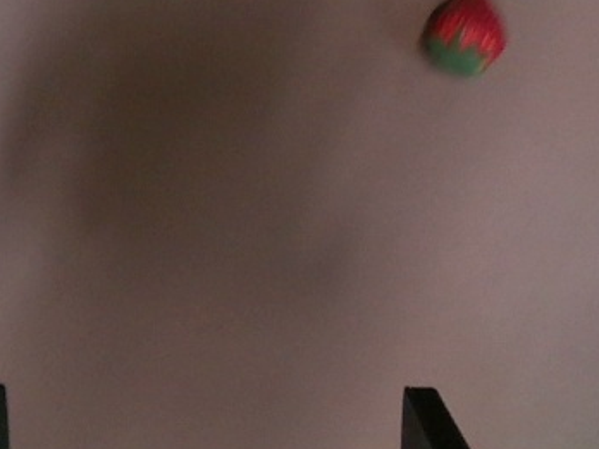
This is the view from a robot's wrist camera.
### Any idea how wide the small red strawberry is?
[A] 0.053 meters [B] 0.032 meters
B

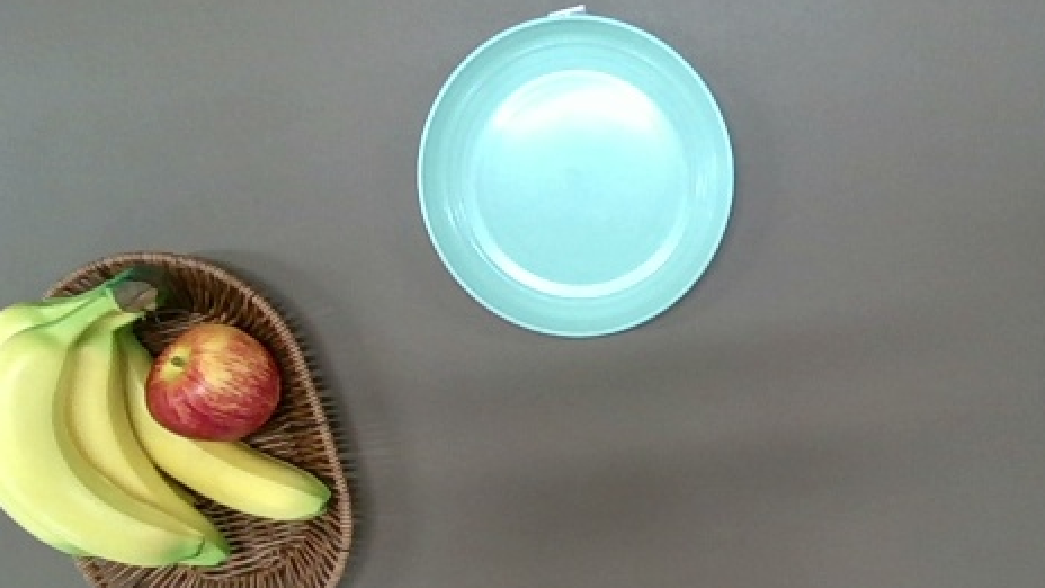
### Any idea how wide the mint-green plate is?
[A] 0.198 meters [B] 0.134 meters [C] 0.061 meters [D] 0.090 meters
A

